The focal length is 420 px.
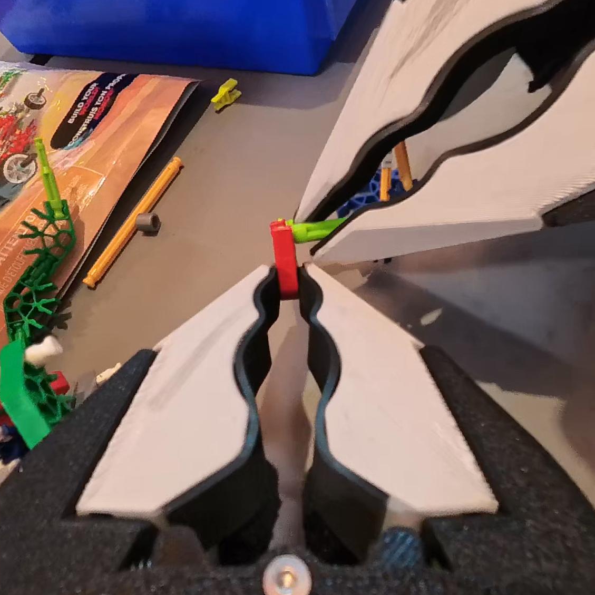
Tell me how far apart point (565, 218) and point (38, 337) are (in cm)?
22.0

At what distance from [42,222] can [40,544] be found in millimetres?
193

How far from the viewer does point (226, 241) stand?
0.696ft

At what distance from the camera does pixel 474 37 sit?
0.315 ft

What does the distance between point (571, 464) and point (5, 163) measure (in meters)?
0.332

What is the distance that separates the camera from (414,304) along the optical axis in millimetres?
175

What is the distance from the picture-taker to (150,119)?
0.241m

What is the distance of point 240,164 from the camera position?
235 millimetres

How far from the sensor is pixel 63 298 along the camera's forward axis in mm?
217

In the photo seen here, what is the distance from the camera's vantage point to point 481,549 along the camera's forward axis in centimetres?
5.7

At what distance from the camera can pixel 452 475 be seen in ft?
0.220

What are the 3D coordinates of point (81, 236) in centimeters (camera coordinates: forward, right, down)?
(21.8, -11.1, -3.1)

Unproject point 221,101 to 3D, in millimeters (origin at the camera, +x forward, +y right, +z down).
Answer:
(258, -46, -117)

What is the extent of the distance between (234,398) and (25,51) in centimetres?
39.7

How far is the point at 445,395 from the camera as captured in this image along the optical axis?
0.082 metres

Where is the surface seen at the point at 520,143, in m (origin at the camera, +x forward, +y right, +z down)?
(0.094, 0.049, -0.033)
